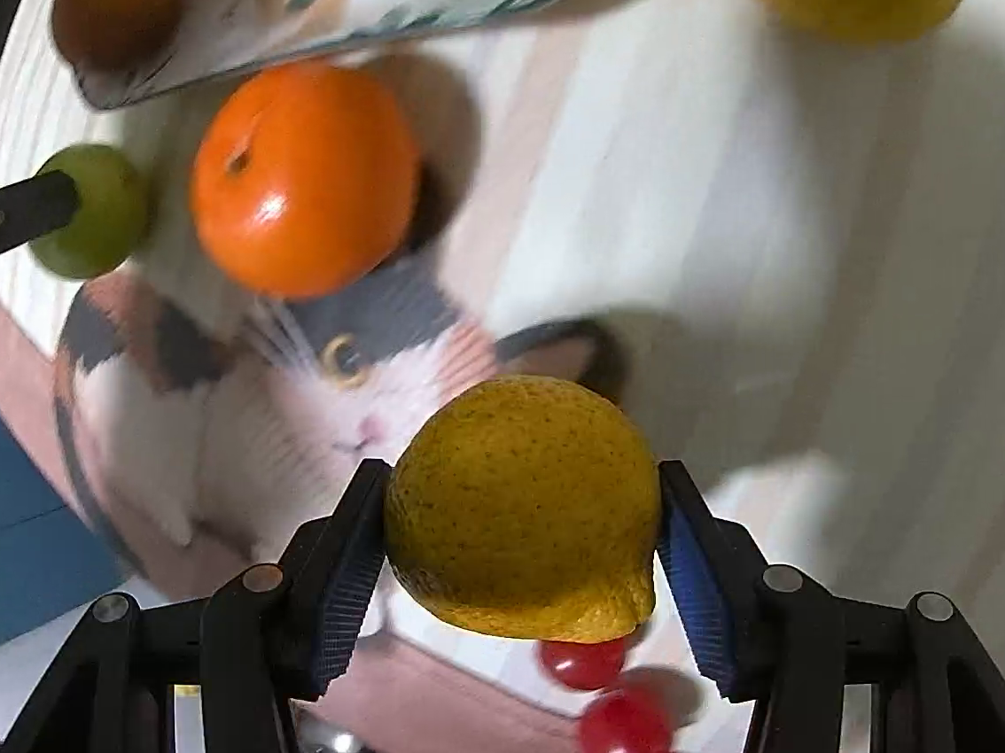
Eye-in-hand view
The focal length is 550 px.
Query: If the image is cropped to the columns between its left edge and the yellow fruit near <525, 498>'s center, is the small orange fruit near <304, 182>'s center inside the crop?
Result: Yes.
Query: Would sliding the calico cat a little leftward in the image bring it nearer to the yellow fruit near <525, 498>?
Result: No.
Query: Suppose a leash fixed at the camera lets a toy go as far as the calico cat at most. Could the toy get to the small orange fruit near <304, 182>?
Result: Yes.
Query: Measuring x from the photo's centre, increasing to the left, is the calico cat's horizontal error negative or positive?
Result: Positive.
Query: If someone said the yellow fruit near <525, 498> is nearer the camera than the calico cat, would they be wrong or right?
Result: Right.
